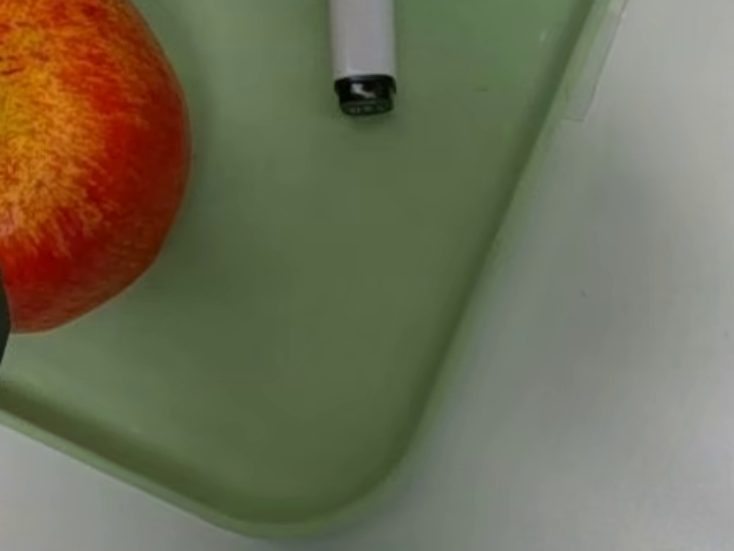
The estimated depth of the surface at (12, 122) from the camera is 0.179 m.
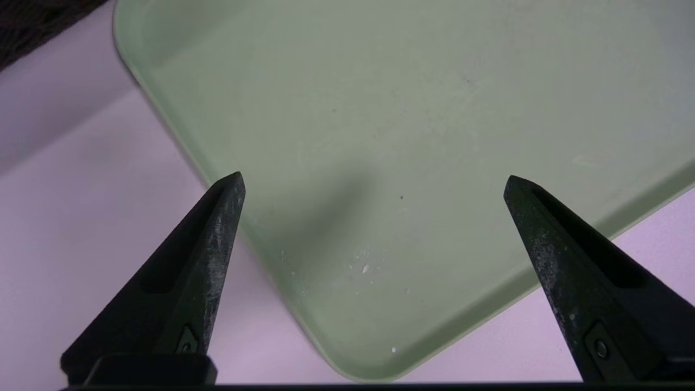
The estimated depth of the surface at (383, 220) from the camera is 0.209 m.
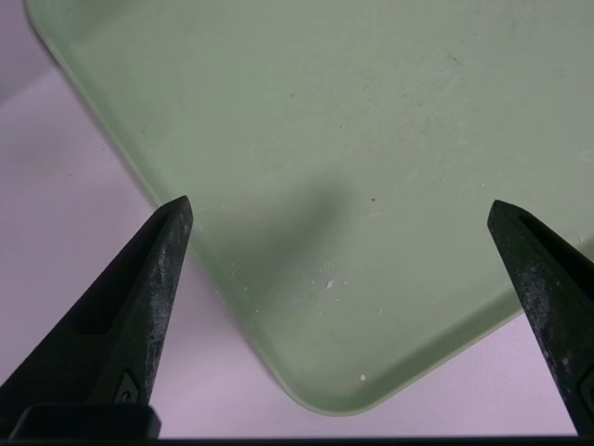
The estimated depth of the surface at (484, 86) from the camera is 0.195 m.
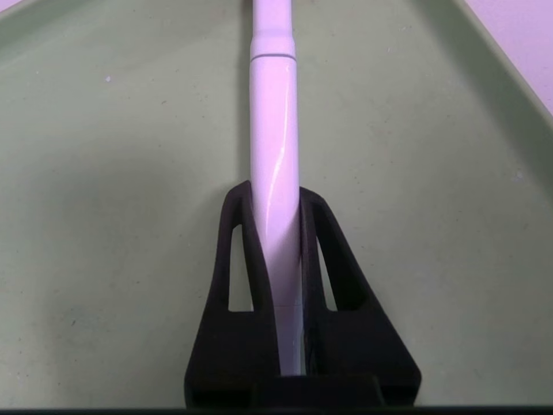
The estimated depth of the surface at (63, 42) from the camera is 0.139 m.
